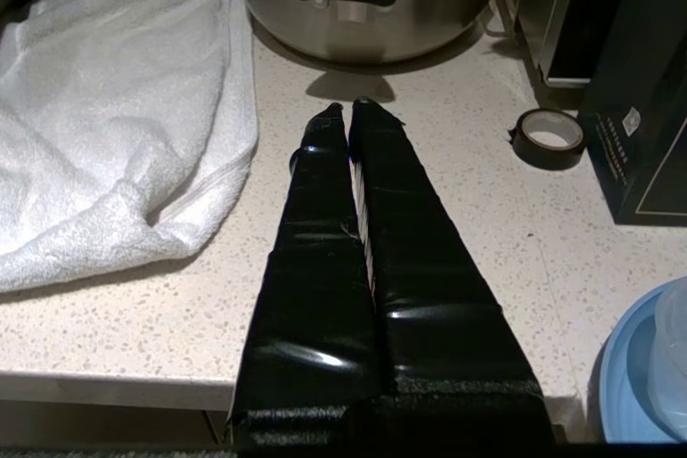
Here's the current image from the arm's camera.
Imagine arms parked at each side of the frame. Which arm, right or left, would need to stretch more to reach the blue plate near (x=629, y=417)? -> left
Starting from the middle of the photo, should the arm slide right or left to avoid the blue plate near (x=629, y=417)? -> left
